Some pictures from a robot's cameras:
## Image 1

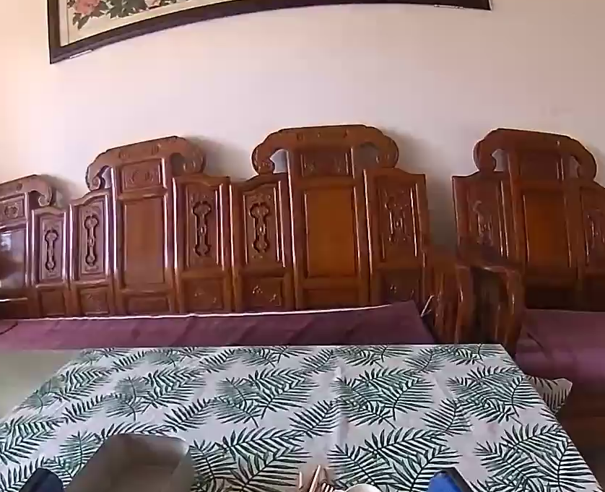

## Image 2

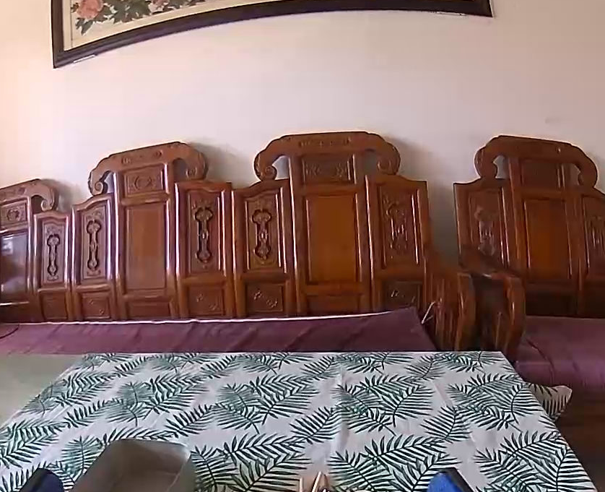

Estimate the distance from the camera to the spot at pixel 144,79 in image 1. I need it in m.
Estimated at 1.63m.
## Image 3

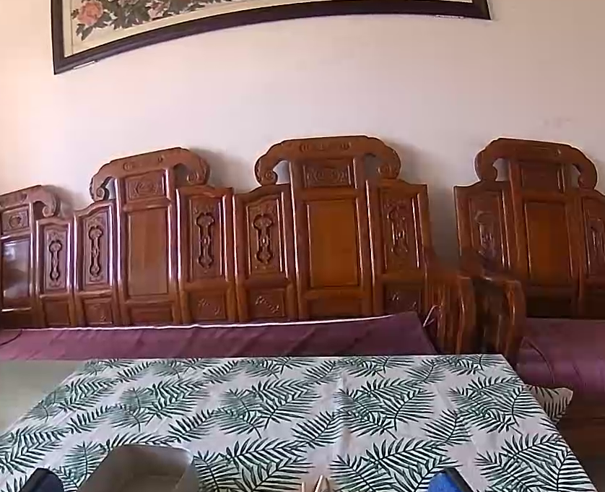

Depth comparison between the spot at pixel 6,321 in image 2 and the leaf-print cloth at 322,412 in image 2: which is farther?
The spot at pixel 6,321 in image 2 is more distant.
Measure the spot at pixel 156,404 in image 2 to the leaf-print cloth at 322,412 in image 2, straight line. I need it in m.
0.29m
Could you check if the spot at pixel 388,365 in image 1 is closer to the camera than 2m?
yes
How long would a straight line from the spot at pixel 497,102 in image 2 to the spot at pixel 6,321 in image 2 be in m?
Estimated: 2.25m.
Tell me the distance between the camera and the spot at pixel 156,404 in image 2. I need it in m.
That's 0.71m.
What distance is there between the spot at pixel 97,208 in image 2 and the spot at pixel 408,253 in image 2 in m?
Best guess: 1.21m.
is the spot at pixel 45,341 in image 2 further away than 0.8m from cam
yes
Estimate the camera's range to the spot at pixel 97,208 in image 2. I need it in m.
Depth: 1.68m.
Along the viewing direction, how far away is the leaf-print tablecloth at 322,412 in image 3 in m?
Maybe 0.68m.
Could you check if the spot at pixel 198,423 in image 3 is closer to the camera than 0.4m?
no
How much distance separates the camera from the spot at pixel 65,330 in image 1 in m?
That's 1.45m.
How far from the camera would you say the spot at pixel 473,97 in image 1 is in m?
I'd estimate 1.51m.
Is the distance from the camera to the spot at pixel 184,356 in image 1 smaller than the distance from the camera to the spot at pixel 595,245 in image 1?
yes
